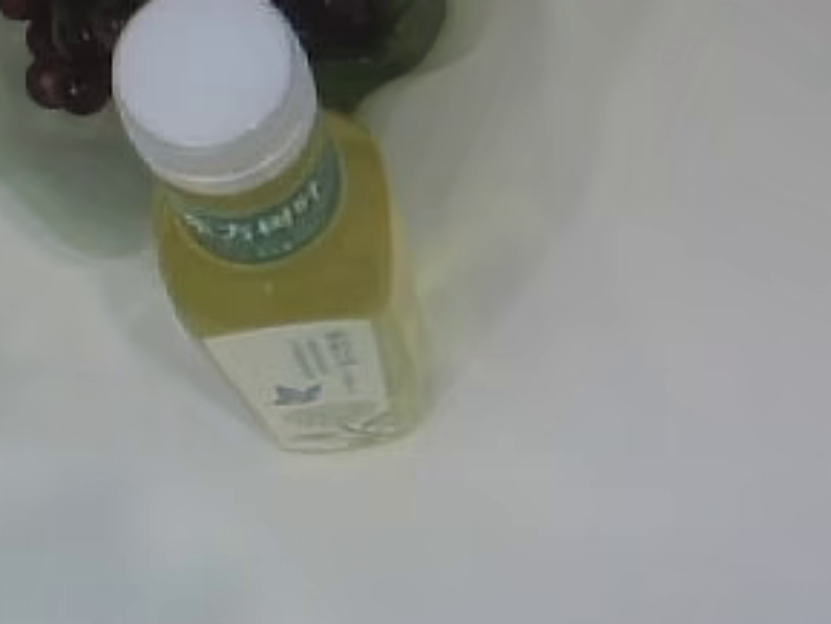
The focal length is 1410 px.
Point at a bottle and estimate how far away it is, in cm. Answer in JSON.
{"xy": [286, 271], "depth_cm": 33.9}
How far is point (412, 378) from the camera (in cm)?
43.1
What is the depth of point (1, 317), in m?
0.503
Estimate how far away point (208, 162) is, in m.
0.289
